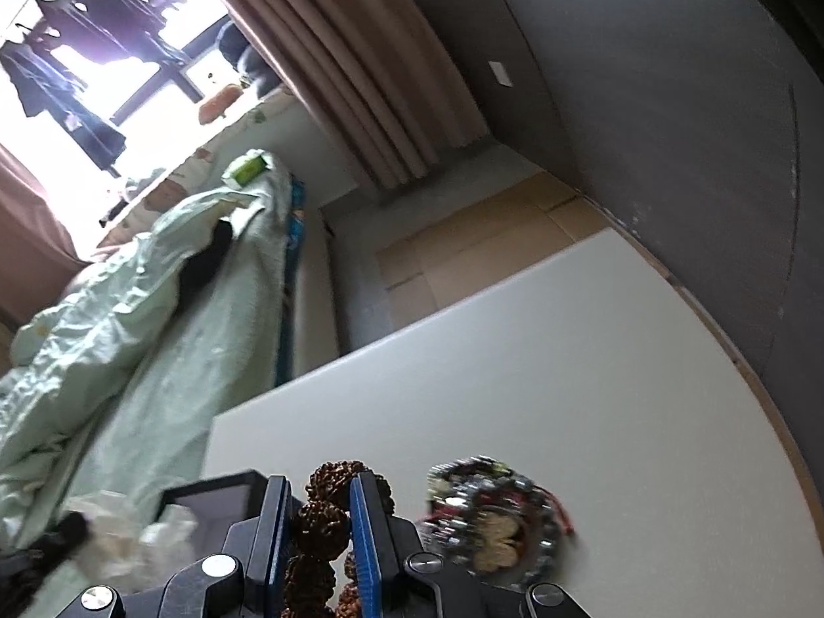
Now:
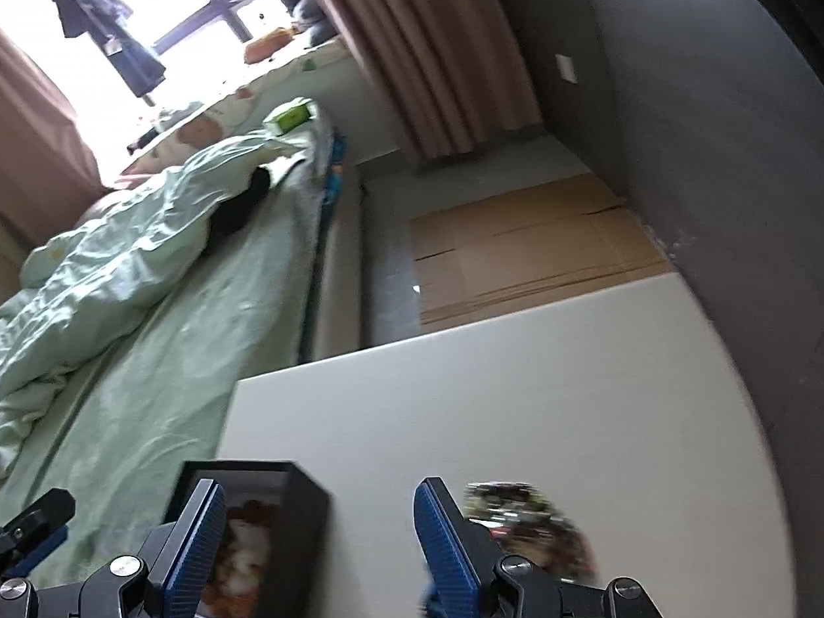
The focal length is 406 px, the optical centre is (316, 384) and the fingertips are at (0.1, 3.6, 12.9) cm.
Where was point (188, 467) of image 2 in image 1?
[165, 497]
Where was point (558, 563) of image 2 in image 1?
[530, 528]
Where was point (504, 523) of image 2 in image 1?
[467, 499]
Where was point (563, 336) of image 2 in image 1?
[514, 314]
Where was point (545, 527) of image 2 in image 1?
[511, 494]
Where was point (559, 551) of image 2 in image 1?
[529, 516]
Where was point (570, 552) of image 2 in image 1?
[542, 514]
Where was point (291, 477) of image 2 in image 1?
[252, 489]
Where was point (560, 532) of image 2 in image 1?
[527, 496]
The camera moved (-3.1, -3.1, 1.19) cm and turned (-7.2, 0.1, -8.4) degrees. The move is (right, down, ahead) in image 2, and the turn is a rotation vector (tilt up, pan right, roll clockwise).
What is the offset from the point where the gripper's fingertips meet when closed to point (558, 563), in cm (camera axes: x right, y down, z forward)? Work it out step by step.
Same point in image 1: (530, 528)
Lens distortion: too large to triangulate
Depth ~ 17.3 cm
Right of the camera ~ 12.9 cm
Down from the camera ~ 9.6 cm
From the fingertips = (right, down, depth) - fingertips = (12.9, 9.6, 17.3) - (0.1, 3.6, 12.9) = (12.8, 6.0, 4.4) cm
Between the fingers? no
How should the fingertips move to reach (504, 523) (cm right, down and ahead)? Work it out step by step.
Same point in image 1: (467, 499)
Lens distortion: too large to triangulate
Depth ~ 20.0 cm
Right of the camera ~ 10.5 cm
Down from the camera ~ 7.8 cm
From the fingertips = (right, down, depth) - fingertips = (10.5, 7.8, 20.0) - (0.1, 3.6, 12.9) = (10.4, 4.2, 7.1) cm
Between the fingers? no
